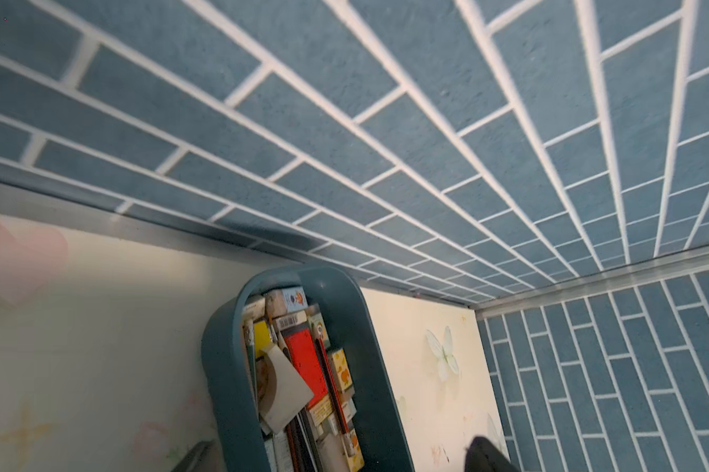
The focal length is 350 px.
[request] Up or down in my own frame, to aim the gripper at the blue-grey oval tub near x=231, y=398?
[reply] It's down.
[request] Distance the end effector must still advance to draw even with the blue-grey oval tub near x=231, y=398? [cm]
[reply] Close to 11.2 centimetres.
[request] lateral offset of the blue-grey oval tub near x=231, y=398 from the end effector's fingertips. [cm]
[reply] 7.7 centimetres to the left, approximately.
